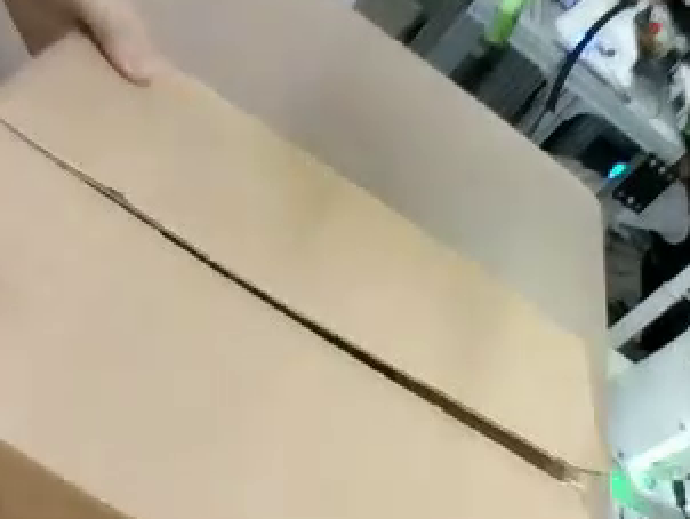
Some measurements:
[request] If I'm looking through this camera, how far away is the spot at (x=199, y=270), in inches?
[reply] 13.9
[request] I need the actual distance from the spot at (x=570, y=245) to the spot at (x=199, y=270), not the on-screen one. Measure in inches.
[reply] 20.7
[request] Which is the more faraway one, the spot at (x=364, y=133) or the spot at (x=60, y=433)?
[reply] spot at (x=364, y=133)
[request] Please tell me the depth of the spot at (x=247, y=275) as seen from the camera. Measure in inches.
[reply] 14.4
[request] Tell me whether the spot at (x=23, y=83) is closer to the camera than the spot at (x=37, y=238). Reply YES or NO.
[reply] NO.
